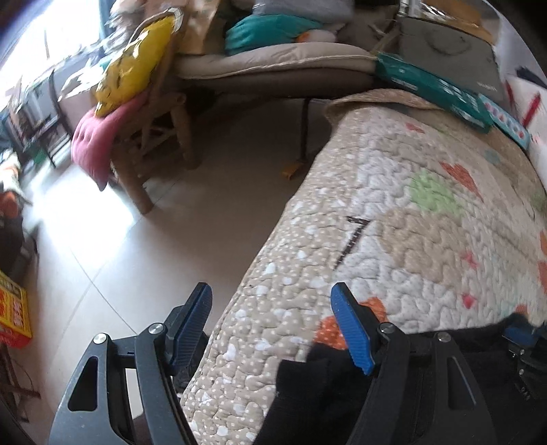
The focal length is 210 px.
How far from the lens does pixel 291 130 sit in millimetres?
902

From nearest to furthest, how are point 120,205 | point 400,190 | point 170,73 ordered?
point 400,190 → point 170,73 → point 120,205

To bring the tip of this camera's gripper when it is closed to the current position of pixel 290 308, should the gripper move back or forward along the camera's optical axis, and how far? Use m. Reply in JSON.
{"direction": "forward", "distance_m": 0.037}

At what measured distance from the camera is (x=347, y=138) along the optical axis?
296 millimetres

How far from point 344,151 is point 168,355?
30.4cm

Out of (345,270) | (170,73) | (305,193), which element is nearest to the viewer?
(345,270)

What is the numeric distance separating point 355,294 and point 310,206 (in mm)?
118

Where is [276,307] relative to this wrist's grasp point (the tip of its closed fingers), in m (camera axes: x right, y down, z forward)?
(0.004, 0.031, 0.041)

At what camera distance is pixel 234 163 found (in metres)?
0.760

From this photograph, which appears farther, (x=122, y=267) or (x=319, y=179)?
(x=122, y=267)

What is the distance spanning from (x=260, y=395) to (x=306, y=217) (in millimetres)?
184

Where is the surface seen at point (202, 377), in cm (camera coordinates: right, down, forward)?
(-6.8, 14.2, 15.9)

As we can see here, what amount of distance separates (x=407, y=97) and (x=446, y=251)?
14.73 inches

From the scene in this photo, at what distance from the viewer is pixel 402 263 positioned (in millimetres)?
163

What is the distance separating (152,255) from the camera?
54.5 centimetres

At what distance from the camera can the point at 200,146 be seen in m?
0.834

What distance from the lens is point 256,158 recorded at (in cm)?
77.5

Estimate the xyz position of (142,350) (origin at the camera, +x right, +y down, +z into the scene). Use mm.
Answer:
(-46, 43, 55)

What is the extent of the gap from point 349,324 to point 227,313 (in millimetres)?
139

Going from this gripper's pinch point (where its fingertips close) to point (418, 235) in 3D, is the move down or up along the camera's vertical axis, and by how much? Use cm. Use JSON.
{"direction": "up", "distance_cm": 2.9}

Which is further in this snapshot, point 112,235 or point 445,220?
point 112,235

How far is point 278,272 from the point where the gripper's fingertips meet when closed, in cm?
7.2

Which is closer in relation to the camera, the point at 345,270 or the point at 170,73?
the point at 345,270

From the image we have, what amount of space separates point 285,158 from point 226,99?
74.0 cm

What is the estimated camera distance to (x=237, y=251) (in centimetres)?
55.9

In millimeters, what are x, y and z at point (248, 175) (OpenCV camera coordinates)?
(-83, -193, 723)

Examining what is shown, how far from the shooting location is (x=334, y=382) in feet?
0.332
